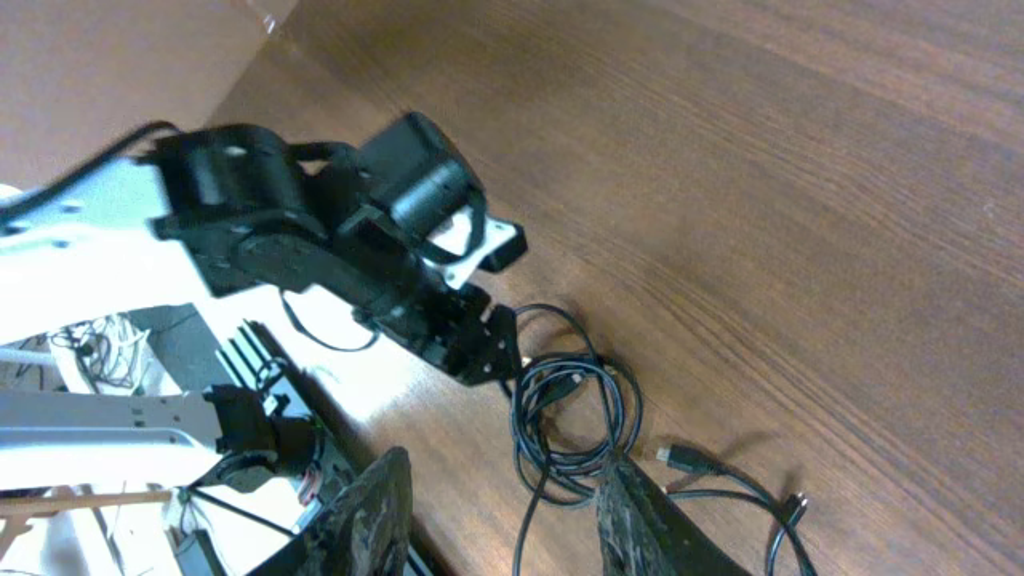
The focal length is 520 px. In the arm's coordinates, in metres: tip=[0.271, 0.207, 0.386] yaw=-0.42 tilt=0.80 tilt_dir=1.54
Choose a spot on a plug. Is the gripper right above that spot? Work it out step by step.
Plug: at (688, 458)
Going straight down, the gripper lands at: (678, 452)
Error right in the picture ~ 0.008 m
Error up in the picture ~ -0.005 m
Picture right, in the arm's axes = (cos(yaw), sin(yaw)) = (cos(-0.42), sin(-0.42)) = (0.913, -0.408)
Picture up, in the arm's axes = (-sin(yaw), cos(yaw)) = (0.408, 0.913)
Move = error right * picture right + error up * picture up = 0.008 * (0.913, -0.408) + (-0.005) * (0.408, 0.913) = (0.005, -0.008) m
Goal = tip + move = (0.271, 0.207) + (0.005, -0.008) = (0.276, 0.199) m
Length of the move = sqrt(0.005**2 + (-0.008)**2) = 0.009 m
Lined up (within 0.02 m)? 0.009 < 0.02, so yes
